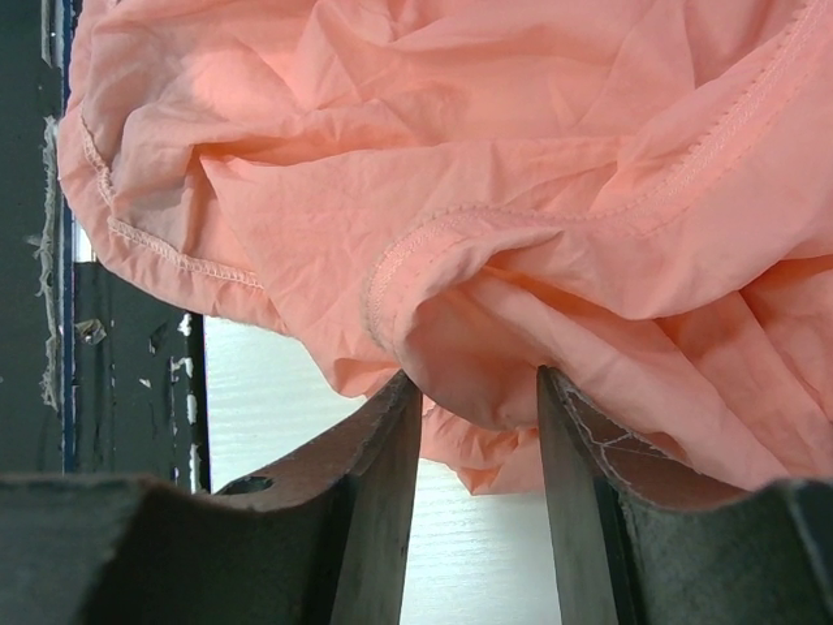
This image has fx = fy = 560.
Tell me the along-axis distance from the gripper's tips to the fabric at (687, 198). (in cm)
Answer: The fabric at (687, 198) is 3.0 cm ahead.
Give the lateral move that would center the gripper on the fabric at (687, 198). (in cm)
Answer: Roughly 5.3 cm to the right.
